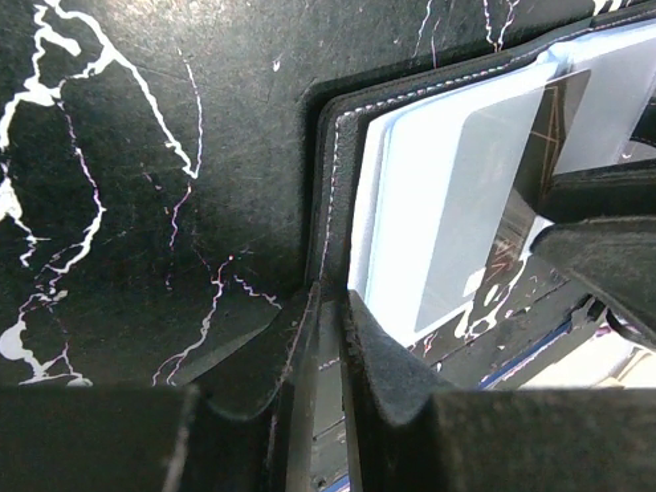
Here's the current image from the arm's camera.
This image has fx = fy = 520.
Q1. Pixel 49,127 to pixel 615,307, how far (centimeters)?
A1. Approximately 16.7 cm.

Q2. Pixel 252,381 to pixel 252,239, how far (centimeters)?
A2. Approximately 4.8 cm.

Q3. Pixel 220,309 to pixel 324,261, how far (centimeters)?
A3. Approximately 2.9 cm.

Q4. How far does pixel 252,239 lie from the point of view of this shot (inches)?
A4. Approximately 4.9 in.

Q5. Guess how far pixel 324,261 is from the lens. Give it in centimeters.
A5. Approximately 13.6 cm.

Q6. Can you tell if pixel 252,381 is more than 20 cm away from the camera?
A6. Nope.

